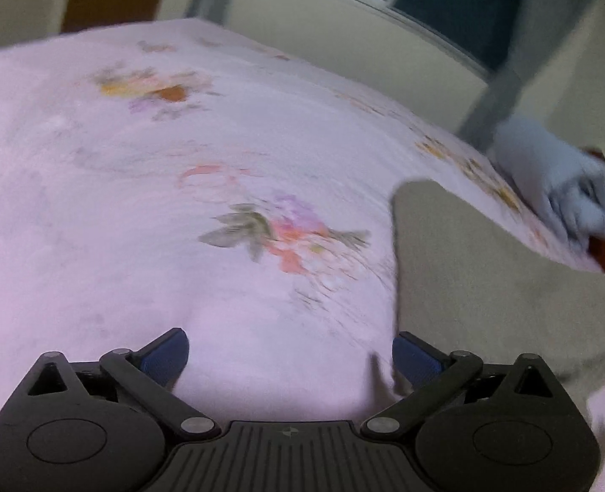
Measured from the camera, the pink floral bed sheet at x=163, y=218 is 8 in away.
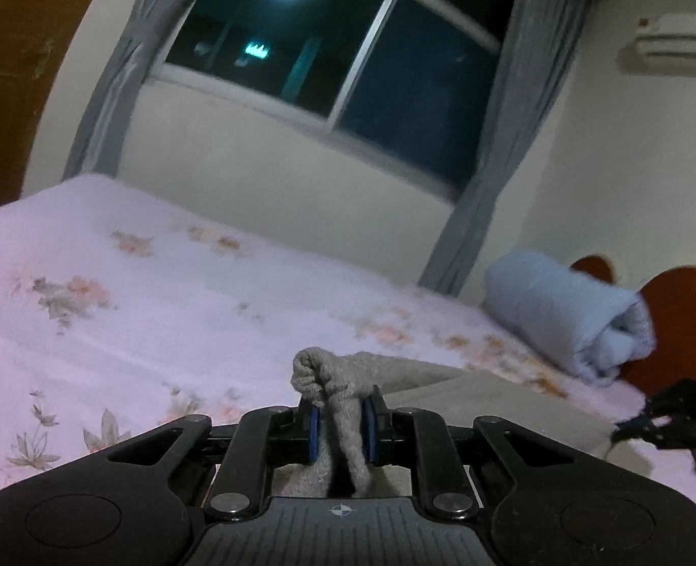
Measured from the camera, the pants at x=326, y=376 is 6 in away.
